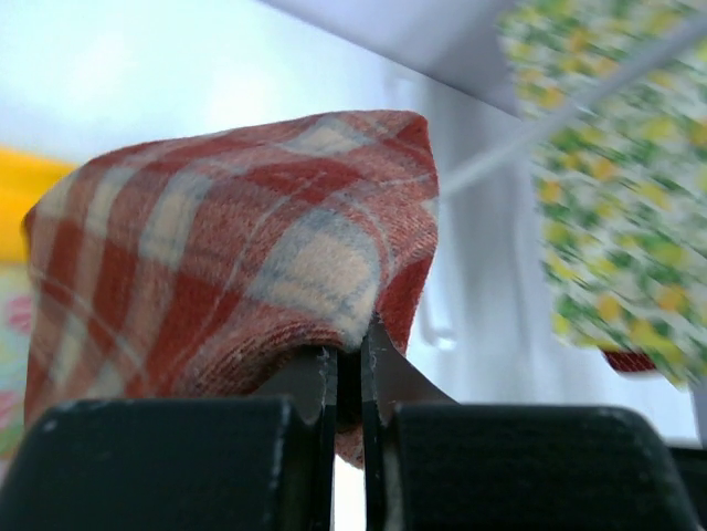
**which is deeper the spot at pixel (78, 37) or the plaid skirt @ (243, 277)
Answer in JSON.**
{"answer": "spot at pixel (78, 37)"}

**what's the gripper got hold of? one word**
Cloth

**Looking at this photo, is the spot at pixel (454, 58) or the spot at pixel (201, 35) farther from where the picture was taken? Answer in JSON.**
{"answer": "spot at pixel (454, 58)"}

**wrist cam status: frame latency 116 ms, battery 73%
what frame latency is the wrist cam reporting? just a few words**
116 ms

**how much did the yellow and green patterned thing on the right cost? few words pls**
Can't tell from the photo

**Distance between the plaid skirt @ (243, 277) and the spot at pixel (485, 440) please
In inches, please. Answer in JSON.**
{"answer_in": 3.7}

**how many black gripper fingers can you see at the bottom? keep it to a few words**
Two fingers

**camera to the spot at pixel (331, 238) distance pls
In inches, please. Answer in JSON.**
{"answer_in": 4.4}

